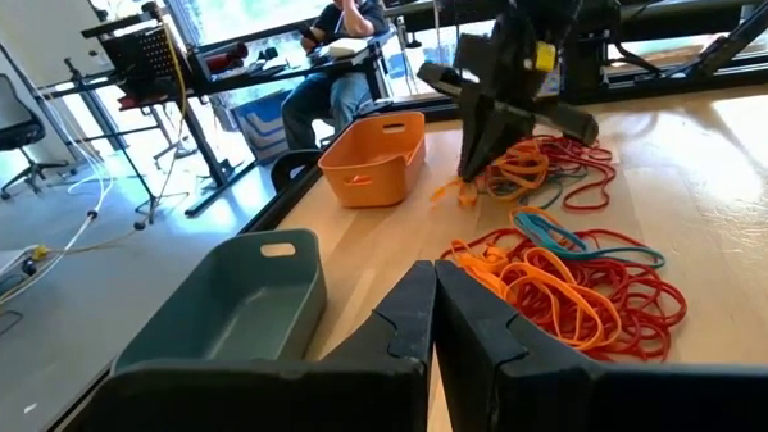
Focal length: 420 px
**What's the left-right separation from the fingertips to the yellow tag located at (x=545, y=51)?
a: left 11.3 cm b: right 11.3 cm**
b

**How far should the fingers shift up or down, in the wrist frame, to be in line with the yellow tag located at (x=545, y=51)?
a: up 5.8 cm b: down 5.8 cm**
a

**what is distance of the yellow tag located at (x=545, y=51) to the camera
a: 71.9 cm b: 34.6 cm c: 49.9 cm d: 103.6 cm**
b

